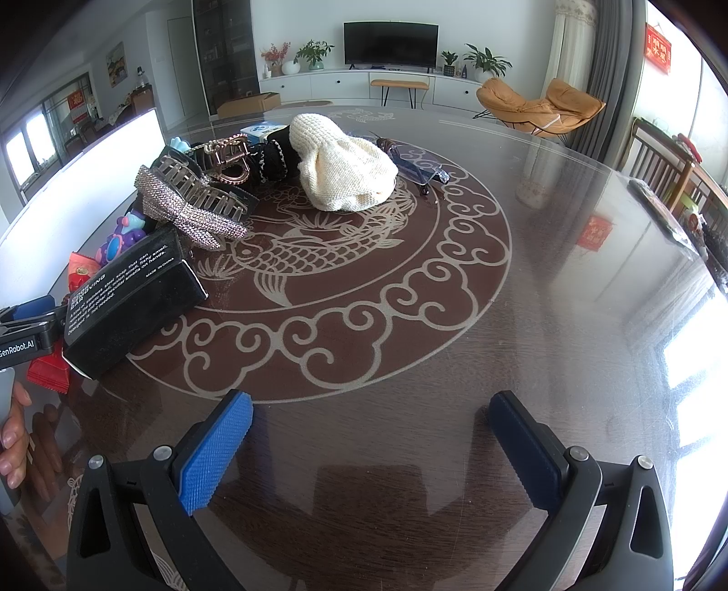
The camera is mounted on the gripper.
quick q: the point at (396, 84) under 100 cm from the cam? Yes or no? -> No
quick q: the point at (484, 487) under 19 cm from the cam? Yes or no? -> Yes
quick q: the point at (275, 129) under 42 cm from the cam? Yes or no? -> Yes
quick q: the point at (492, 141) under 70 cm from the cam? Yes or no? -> Yes
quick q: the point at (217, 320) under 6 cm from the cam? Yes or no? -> No
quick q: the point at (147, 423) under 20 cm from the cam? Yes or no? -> Yes
